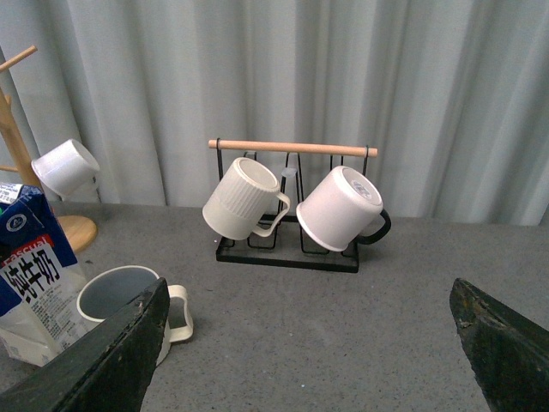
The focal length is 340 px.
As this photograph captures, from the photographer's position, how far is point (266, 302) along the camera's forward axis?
0.47 m

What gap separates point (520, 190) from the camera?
0.64m

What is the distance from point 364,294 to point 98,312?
13.49 inches

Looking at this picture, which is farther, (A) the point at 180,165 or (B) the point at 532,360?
(A) the point at 180,165

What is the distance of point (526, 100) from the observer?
54.8 centimetres

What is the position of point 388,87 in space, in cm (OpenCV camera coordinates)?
(19.8, -21.5, 59.5)

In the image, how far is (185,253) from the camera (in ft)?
1.87

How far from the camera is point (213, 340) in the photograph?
42.1 centimetres

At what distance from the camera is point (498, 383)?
0.08 m

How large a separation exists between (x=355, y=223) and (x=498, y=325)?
1.240 feet

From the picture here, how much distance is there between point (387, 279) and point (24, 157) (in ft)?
1.91

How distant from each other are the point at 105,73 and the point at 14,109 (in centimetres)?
20.5

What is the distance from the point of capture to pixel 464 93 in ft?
1.93

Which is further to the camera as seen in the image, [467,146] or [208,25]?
[467,146]

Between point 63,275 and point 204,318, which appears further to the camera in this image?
point 204,318

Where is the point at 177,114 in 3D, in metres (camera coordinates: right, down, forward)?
(-0.176, -0.173, 0.617)

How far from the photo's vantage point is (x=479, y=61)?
563 mm

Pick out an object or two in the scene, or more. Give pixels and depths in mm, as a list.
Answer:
- small white cup (65,168): 519 mm
- milk (30,275): 308 mm
